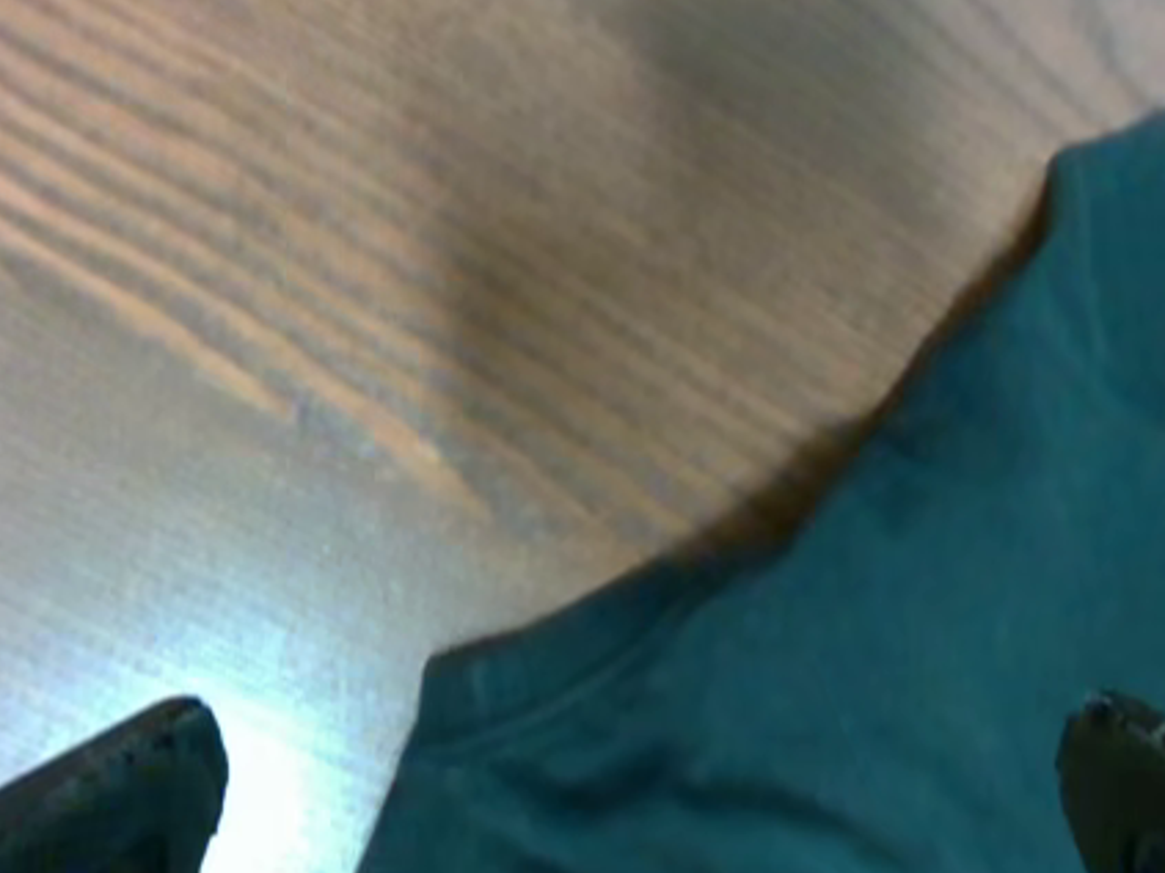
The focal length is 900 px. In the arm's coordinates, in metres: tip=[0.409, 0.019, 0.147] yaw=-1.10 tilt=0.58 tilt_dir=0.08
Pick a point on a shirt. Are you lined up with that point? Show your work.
Shirt: at (1080, 563)
Where the gripper would land: (500, 590)
Offset right in the picture ≈ 0.185 m
Offset up in the picture ≈ 0.007 m
Picture right, in the arm's axes = (cos(yaw), sin(yaw)) = (cos(-1.10), sin(-1.10)) = (0.454, -0.891)
Picture up, in the arm's axes = (-sin(yaw), cos(yaw)) = (0.891, 0.454)
Move = offset right × picture right + offset up × picture up = 0.185 × (0.454, -0.891) + 0.007 × (0.891, 0.454) = (0.090, -0.162) m
Target = tip + move = (0.409, 0.019) + (0.090, -0.162) = (0.499, -0.143) m
Distance to move = √(0.090² + (-0.162)²) = 0.185 m
Lined up (within 0.02 m)? 0.185 ≥ 0.02, so no
